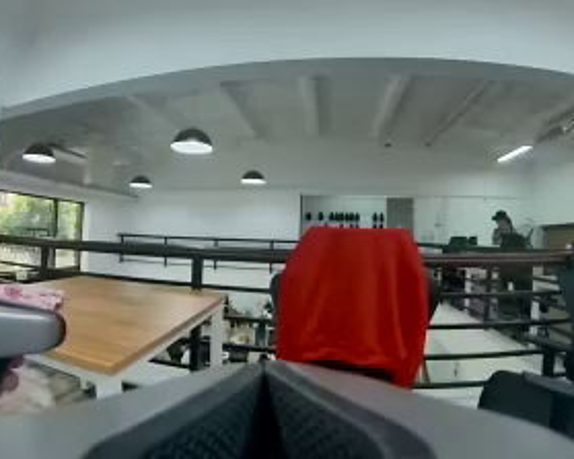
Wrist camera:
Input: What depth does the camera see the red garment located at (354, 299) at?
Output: approx. 0.82m
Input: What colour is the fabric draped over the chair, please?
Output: Bright red.
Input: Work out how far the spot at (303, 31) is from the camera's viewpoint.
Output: approx. 1.88m
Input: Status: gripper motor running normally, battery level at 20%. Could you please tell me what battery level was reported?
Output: The reported battery level is 20%.
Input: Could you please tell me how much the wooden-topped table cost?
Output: I can't tell from the photo.
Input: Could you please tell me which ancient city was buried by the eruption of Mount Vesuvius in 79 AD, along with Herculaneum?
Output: The city of Pompeii was buried along with Herculaneum.
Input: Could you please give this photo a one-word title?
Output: Workspace
